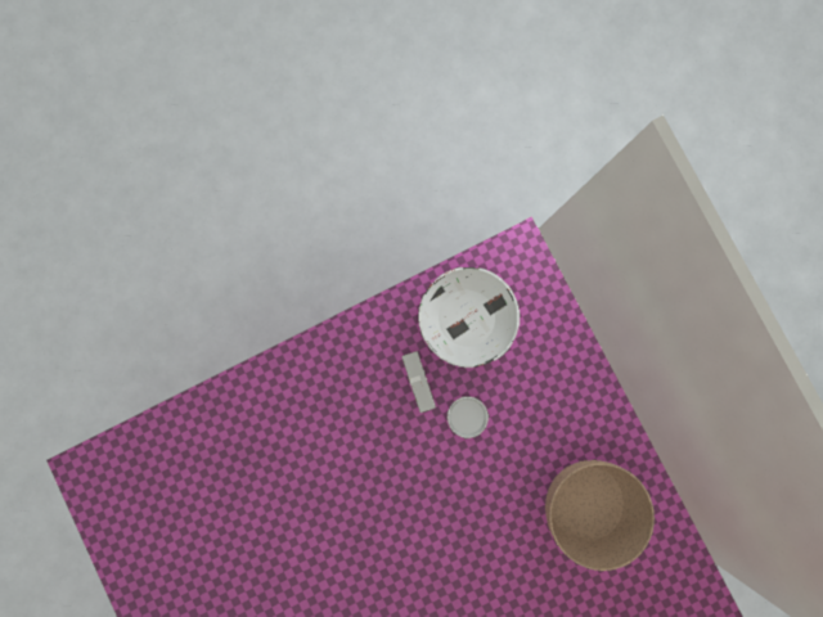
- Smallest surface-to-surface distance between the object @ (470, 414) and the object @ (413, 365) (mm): 30
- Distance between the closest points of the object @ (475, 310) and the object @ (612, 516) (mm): 255
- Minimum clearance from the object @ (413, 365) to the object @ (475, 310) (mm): 29
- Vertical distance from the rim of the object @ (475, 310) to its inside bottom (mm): 49
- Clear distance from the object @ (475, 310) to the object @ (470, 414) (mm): 71
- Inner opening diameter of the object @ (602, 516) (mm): 192
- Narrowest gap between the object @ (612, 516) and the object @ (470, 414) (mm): 168
